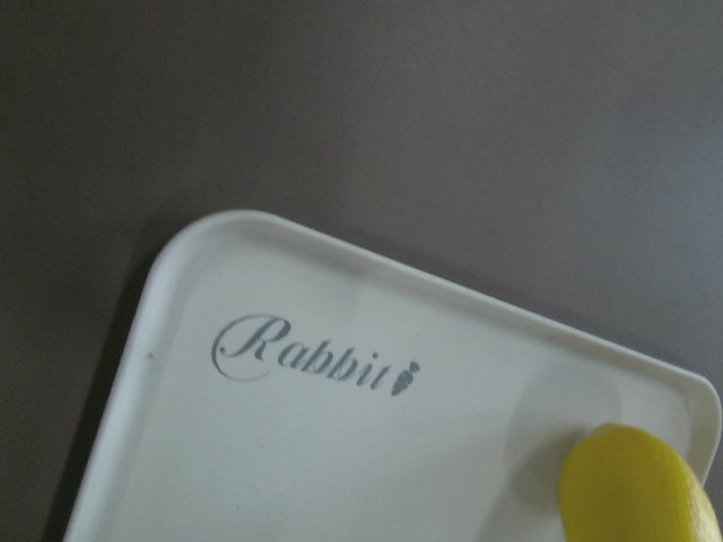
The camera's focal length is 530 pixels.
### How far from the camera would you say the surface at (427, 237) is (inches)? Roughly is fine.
9

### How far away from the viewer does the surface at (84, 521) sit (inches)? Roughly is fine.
7

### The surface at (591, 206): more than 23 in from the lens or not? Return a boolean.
false

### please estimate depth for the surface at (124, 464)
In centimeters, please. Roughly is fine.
18

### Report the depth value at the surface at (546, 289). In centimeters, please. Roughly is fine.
24

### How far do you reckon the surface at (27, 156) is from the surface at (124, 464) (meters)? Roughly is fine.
0.11

